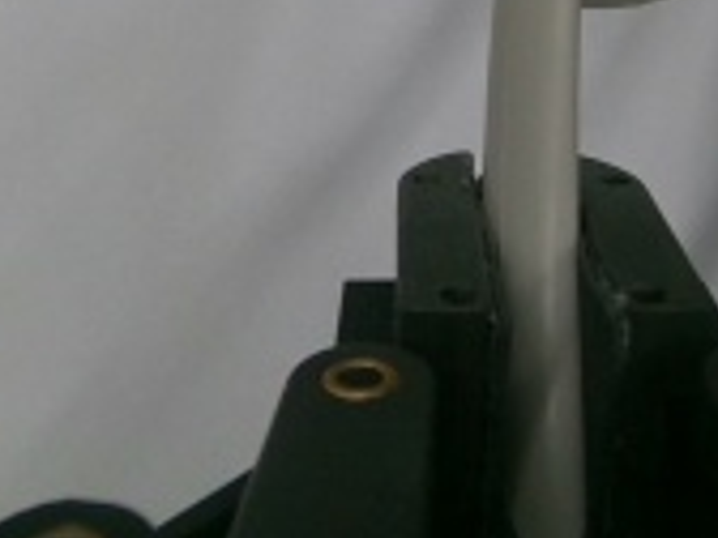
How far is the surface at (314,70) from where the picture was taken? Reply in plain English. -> In this image, the depth of the surface at (314,70) is roughly 21.4 centimeters.
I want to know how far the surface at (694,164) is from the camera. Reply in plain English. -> The distance between the camera and the surface at (694,164) comes out to 19.2 centimeters.
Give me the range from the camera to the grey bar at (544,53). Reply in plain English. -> Relative to the camera, the grey bar at (544,53) sits at a depth of 8.9 centimeters.
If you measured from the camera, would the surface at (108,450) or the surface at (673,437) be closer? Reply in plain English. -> When the surface at (108,450) and the surface at (673,437) are compared by distance to the camera, the closer is the surface at (673,437).
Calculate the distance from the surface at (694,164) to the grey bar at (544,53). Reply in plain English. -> In the real scene, the surface at (694,164) and the grey bar at (544,53) are separated by 11.6 centimeters, point to point.
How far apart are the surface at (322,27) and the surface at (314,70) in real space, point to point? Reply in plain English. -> The straight-line distance between the surface at (322,27) and the surface at (314,70) is 1.2 centimeters.
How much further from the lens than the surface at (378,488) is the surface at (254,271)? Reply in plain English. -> The camera's distance to the surface at (254,271) is greater than its distance to the surface at (378,488) by 13.6 centimeters.
